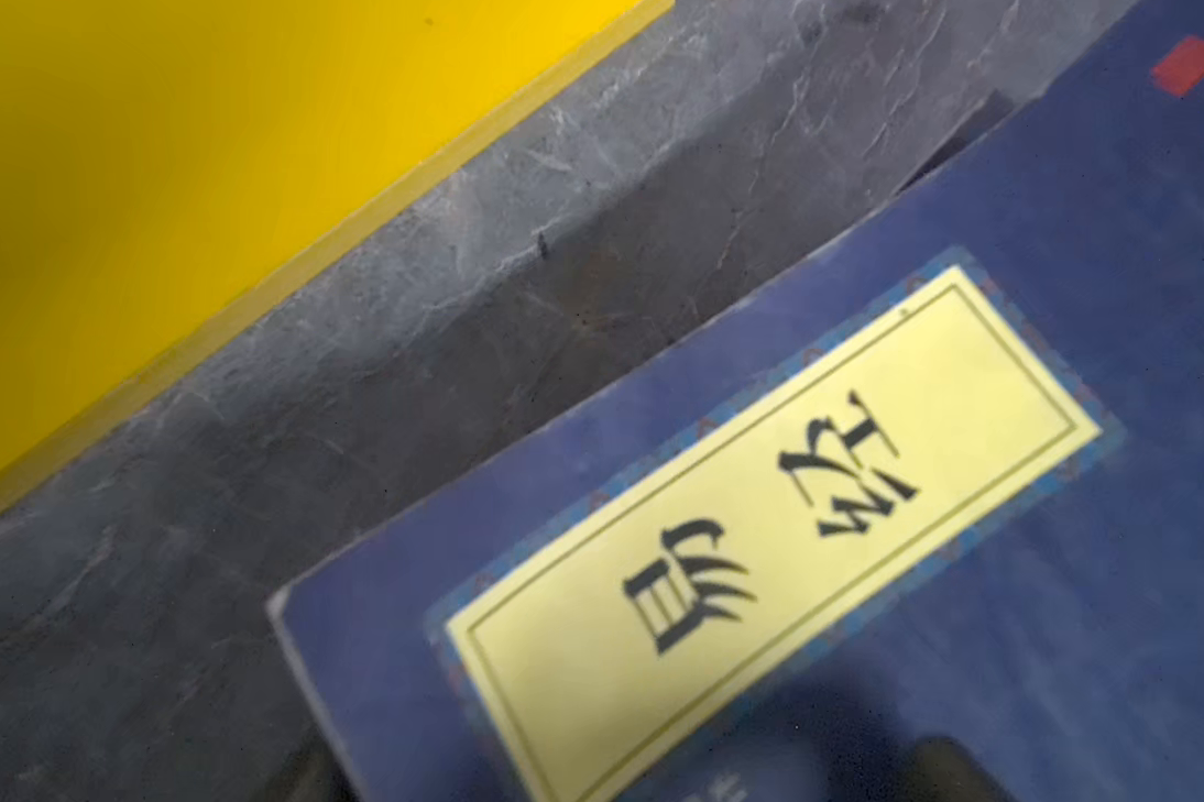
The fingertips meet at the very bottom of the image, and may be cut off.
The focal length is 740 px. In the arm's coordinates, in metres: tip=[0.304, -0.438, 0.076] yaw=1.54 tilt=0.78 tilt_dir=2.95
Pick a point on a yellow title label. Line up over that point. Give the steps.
Yellow title label: at (910, 432)
Spot straight below the gripper: (602, 795)
Gap right in the picture ≈ 0.043 m
Gap up in the picture ≈ 0.043 m
Picture right, in the arm's axes = (cos(yaw), sin(yaw)) = (cos(1.54), sin(1.54)) = (0.031, 1.000)
Picture up, in the arm's axes = (-sin(yaw), cos(yaw)) = (-1.000, 0.031)
Move = gap right × picture right + gap up × picture up = 0.043 × (0.031, 1.000) + 0.043 × (-1.000, 0.031) = (-0.042, 0.044) m
New position = tip + move = (0.304, -0.438) + (-0.042, 0.044) = (0.262, -0.394) m
Distance to move = √((-0.042)² + 0.044²) = 0.061 m
Lined up to begin with (within 0.02 m)? 0.061 ≥ 0.02, so no
